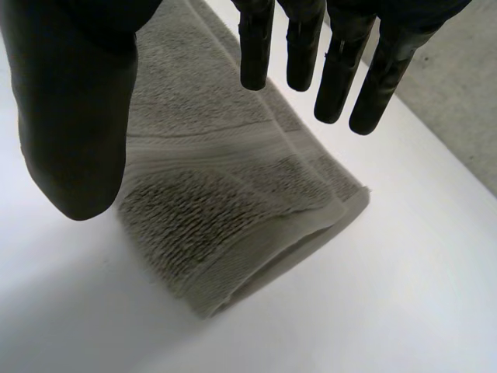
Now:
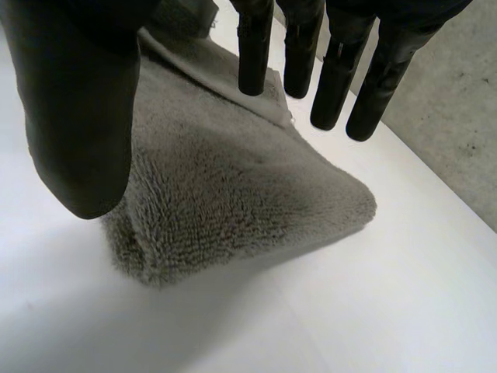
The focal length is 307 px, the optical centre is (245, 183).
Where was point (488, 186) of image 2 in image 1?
[438, 97]
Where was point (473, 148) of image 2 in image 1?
[426, 59]
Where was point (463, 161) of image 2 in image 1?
[416, 73]
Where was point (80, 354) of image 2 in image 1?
out of view
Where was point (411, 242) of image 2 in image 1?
[342, 144]
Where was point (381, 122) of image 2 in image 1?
hidden
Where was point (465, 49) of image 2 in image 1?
out of view
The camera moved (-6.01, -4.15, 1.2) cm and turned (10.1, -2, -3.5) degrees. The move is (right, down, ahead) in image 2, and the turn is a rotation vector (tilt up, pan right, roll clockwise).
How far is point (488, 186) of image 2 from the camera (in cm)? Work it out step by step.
Match in image 1: (438, 97)
Lens distortion: small
With the camera's turn undone = (438, 97) rotated by (-10.1, 2, 3.5) degrees = (450, 164)
Shift in x = 450 − 488 = -38 px
Pixels from centre = 450 − 245 = 205 px
Depth = (focal length × move right − pixels from centre × move ahead) ÷ shift = (307 × (-6.01) − 205 × 1.2) ÷ (-38) = (-1845.07 − 246) ÷ (-38) = -2091.07 ÷ (-38) = 55.0 cm
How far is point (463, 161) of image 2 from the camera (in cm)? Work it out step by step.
Match in image 1: (416, 73)
Lens distortion: small
With the camera's turn undone = (416, 73) rotated by (-10.1, 2, 3.5) degrees = (427, 140)
Shift in x = 427 − 463 = -36 px
Pixels from centre = 427 − 245 = 182 px
Depth = (focal length × move right − pixels from centre × move ahead) ÷ shift = (307 × (-6.01) − 182 × 1.2) ÷ (-36) = (-1845.07 − 218.4) ÷ (-36) = -2063.47 ÷ (-36) = 57.3 cm
